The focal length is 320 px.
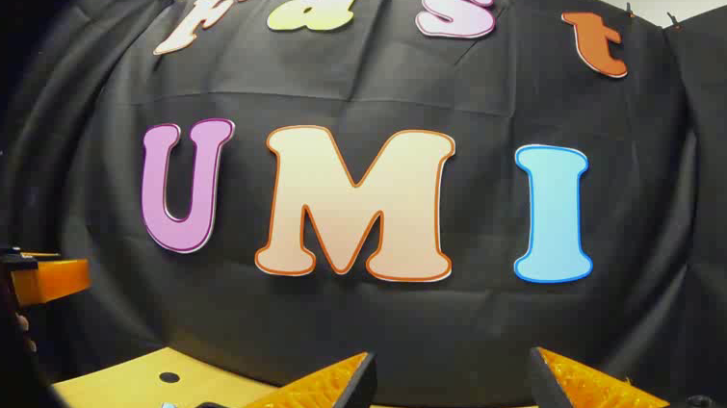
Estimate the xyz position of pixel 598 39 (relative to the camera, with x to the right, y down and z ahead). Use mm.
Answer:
(523, -482, 487)

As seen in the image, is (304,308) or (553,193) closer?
(553,193)

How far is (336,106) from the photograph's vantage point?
540mm

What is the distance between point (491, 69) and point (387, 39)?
8.72 inches

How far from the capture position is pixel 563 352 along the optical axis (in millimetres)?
452

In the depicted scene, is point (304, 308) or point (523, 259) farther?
point (304, 308)

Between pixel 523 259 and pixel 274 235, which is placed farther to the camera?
pixel 274 235

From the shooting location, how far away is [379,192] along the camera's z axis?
0.512m

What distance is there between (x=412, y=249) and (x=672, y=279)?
632mm

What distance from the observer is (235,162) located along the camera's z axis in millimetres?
561

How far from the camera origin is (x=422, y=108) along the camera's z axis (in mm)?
516

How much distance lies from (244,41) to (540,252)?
0.822 meters

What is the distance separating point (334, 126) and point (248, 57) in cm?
31.2

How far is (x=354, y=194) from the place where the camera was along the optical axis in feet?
1.696

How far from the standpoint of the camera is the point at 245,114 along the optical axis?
567 millimetres

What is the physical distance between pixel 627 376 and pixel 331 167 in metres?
0.858

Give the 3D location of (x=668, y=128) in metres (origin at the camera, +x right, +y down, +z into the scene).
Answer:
(0.706, -0.232, 0.445)

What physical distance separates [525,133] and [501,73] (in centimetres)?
14.8

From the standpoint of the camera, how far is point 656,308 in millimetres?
424

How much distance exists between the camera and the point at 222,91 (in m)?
0.582

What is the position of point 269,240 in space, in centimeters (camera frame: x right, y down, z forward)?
(-17.3, 7.0, 53.6)
